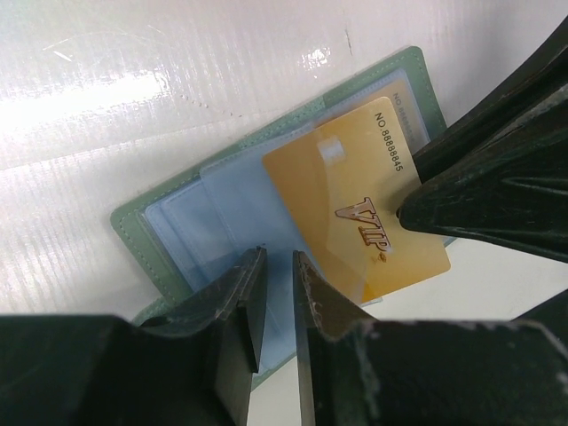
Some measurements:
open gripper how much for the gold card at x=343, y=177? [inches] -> around 2.1 inches
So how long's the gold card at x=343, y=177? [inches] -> around 3.2 inches
